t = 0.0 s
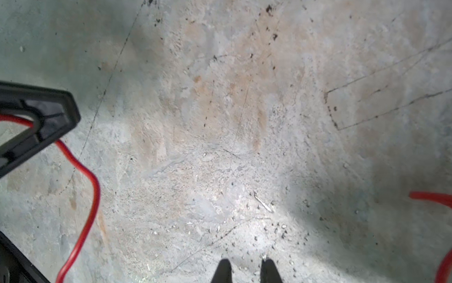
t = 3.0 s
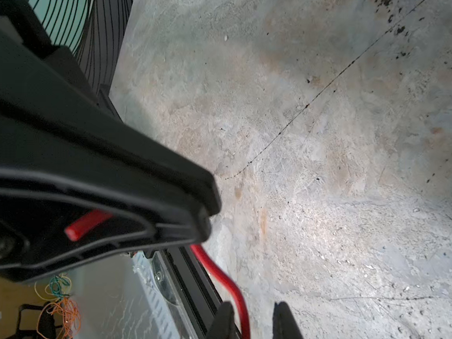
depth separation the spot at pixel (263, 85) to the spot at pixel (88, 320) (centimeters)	34.0
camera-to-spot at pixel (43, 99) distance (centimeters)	6.8
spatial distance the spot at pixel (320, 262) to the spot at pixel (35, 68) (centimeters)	19.4
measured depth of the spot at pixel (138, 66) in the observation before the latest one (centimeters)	17.6
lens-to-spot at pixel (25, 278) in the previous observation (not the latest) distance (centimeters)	28.6
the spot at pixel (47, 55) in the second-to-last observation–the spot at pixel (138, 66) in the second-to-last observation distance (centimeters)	12.4
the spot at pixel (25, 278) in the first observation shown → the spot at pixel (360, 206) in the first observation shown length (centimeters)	35.8
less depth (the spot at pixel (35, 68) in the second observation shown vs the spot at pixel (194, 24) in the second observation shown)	spot at pixel (35, 68) in the second observation shown
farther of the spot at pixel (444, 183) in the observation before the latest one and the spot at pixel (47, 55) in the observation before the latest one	spot at pixel (47, 55) in the observation before the latest one
